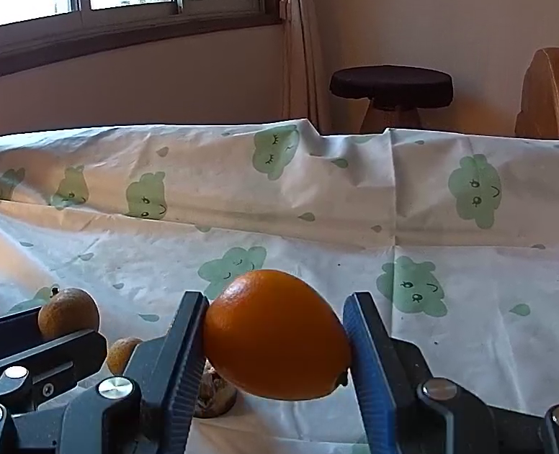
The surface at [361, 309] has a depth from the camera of 11 cm.
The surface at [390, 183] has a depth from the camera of 34 cm.
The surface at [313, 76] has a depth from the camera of 229 cm.
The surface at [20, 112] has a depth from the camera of 117 cm.
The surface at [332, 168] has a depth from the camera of 36 cm.
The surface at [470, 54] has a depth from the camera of 207 cm.
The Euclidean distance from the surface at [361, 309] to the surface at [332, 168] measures 26 cm.
